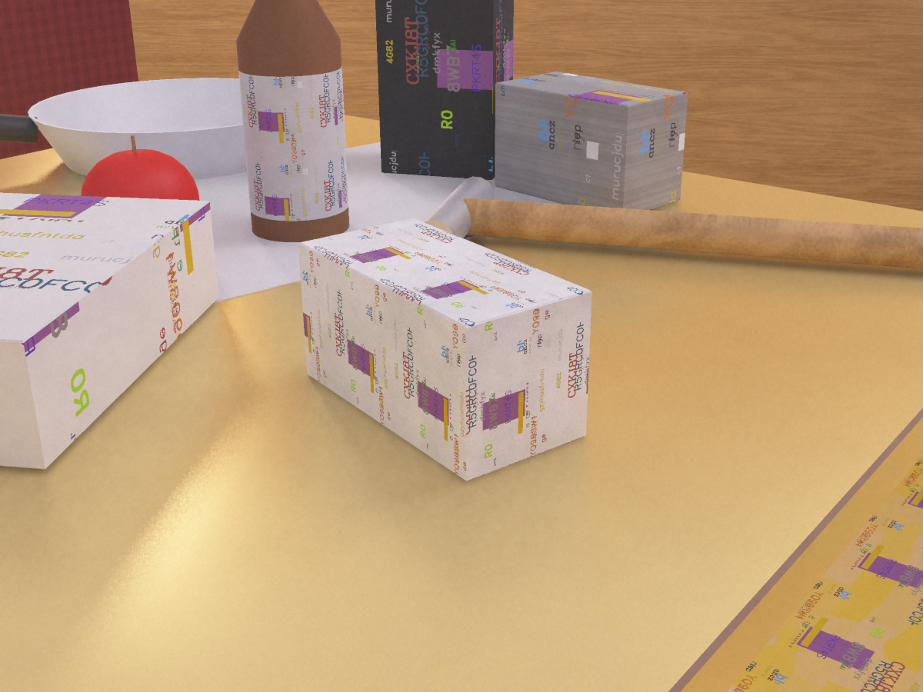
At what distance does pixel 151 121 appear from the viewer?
1.066 m

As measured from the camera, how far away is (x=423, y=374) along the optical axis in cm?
47.0

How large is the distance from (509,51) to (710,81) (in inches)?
95.54

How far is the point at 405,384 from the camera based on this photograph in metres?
0.484

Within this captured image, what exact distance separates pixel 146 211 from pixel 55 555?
252 mm

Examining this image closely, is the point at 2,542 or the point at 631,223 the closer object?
the point at 2,542

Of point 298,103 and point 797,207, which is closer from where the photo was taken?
point 298,103

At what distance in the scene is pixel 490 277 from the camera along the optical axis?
0.488m

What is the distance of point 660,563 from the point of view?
409mm

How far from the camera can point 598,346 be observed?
0.593m

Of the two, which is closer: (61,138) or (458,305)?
(458,305)

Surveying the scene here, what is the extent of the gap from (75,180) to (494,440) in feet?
1.908

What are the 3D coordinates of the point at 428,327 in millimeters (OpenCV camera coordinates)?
(-14, -8, 458)

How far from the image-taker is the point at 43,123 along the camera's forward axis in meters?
0.899

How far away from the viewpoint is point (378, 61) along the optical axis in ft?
2.917

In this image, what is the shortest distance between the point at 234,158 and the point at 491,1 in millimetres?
243

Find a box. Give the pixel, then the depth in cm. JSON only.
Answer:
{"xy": [590, 141], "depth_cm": 80.0}

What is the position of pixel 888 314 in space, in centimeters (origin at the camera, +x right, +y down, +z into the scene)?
(24.0, -1.8, 63.2)
